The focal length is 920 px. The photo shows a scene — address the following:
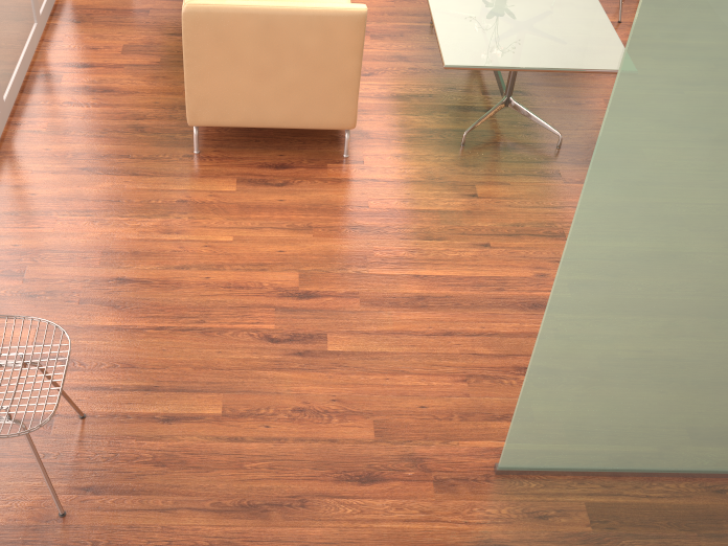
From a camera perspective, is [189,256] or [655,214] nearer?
[655,214]

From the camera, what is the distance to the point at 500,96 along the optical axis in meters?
5.53

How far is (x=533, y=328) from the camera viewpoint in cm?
401

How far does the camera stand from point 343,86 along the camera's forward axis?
4648mm

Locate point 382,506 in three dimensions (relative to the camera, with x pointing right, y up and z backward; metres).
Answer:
(0.07, -0.83, -3.22)

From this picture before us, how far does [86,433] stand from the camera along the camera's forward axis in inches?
132

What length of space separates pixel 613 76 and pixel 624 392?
124 inches

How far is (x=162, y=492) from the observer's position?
10.4 feet

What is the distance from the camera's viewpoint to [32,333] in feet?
12.2

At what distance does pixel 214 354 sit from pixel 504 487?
4.15ft

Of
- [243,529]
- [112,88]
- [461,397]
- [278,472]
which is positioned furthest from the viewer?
[112,88]

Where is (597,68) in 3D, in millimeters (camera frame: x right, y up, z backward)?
(1118, 975, -4648)

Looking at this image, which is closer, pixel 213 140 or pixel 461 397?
pixel 461 397

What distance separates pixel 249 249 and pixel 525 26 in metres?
1.90

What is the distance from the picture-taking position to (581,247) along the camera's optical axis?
8.93ft

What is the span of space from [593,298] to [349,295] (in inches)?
56.5

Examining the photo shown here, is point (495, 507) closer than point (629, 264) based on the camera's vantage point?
No

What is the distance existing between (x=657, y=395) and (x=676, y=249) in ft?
2.09

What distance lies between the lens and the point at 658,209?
2.65m

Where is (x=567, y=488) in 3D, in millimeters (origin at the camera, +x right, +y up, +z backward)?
(737, -785, -3361)

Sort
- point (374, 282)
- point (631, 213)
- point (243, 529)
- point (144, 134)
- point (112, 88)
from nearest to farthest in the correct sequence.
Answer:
point (631, 213), point (243, 529), point (374, 282), point (144, 134), point (112, 88)

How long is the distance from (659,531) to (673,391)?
20.4 inches

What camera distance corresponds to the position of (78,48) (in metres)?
5.60
